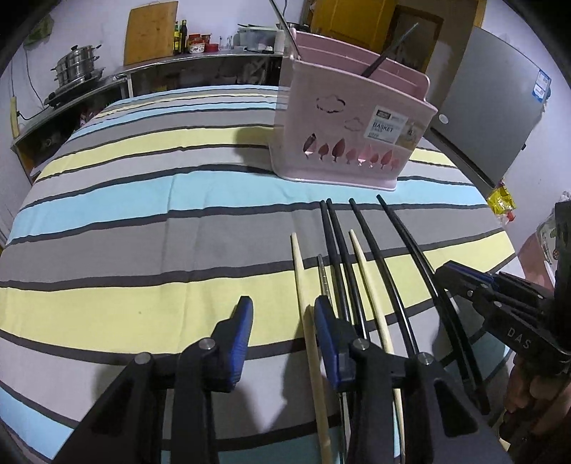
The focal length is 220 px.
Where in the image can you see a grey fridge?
(492,118)

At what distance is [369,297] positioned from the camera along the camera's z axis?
0.467 feet

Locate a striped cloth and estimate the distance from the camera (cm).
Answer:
[142,213], 14.7 cm

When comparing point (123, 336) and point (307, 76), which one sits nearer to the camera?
point (123, 336)

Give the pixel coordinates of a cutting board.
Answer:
[152, 32]

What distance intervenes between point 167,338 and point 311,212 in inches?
5.43

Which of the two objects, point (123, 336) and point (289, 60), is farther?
point (289, 60)

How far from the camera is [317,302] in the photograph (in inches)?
4.30

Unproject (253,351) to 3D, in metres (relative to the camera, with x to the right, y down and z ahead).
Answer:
(-0.016, 0.058, 0.110)

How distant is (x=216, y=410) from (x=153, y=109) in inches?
15.90

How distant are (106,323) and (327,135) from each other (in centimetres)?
21.6

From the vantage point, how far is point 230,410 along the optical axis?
0.088 metres

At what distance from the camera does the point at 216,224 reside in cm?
15.4

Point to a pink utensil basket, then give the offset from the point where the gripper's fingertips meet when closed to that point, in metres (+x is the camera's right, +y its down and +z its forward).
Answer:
(342,129), offset (0.051, -0.133, 0.031)

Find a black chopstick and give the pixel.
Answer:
(388,49)

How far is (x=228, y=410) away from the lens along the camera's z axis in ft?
0.289

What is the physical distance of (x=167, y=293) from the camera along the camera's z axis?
0.119 m

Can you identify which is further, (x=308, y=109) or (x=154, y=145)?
(x=154, y=145)

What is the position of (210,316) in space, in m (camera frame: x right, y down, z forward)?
(-0.041, 0.041, 0.117)

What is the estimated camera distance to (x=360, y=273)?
0.500ft

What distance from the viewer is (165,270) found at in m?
0.127

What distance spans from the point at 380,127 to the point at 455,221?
0.163m
